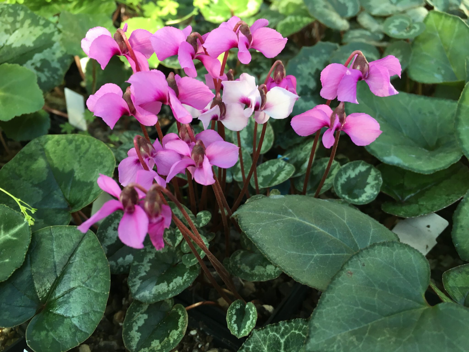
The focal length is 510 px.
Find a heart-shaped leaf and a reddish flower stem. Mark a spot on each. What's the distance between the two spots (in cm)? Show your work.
Heart-shaped leaf: pixel (309, 235), depth ≈ 16.2 cm
Reddish flower stem: pixel (328, 163), depth ≈ 17.7 cm
Difference in the image plane ≈ 2.5 cm
Depth difference = 17.7 - 16.2 = 1.5 cm
Straight-line distance = sqrt(difference in the image plane^2 + depth difference^2) = sqrt(2.5^2 + 1.5^2) = 2.9 cm
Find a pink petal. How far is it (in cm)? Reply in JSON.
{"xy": [101, 214], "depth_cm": 11.4}
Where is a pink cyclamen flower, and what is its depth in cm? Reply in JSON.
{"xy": [337, 122], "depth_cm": 14.8}
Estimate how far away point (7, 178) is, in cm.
20.0
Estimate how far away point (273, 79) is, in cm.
16.0
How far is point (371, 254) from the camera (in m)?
0.15
